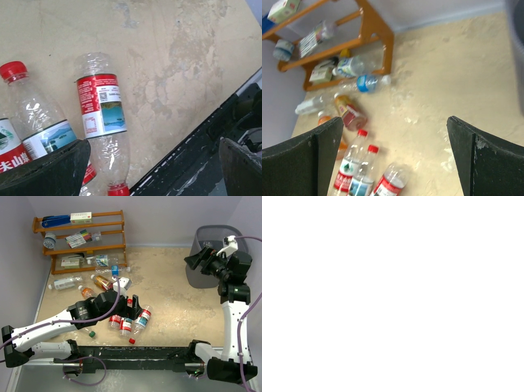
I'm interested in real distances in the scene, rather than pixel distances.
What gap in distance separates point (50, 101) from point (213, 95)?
1.081 feet

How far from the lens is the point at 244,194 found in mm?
95

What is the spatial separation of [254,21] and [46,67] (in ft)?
1.76

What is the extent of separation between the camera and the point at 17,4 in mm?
392

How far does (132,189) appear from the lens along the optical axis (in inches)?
15.40

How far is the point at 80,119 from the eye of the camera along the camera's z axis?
1.268ft

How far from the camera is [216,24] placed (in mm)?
531

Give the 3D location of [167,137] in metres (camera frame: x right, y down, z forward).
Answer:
(0.070, 0.077, 0.430)

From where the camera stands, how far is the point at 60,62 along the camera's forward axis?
395 millimetres

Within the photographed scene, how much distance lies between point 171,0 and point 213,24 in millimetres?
117

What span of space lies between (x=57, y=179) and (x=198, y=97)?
40.7 cm

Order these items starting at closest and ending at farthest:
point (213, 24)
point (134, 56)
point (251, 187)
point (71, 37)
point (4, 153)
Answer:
point (251, 187) < point (4, 153) < point (71, 37) < point (134, 56) < point (213, 24)

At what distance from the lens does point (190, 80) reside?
1.553 feet

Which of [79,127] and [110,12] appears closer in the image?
[79,127]

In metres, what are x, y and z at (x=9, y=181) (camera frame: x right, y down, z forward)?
(-0.041, 0.029, 0.083)

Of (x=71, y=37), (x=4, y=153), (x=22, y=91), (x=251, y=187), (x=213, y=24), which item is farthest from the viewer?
(x=213, y=24)

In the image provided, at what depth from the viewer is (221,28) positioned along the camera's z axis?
0.53 metres

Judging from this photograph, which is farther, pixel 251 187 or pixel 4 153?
pixel 4 153

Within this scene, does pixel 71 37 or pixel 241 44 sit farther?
pixel 241 44

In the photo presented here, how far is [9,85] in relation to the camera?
336 millimetres

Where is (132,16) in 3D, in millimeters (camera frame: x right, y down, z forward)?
(6, -161, 458)

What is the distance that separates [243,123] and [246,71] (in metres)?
0.16

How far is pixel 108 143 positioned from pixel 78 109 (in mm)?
91
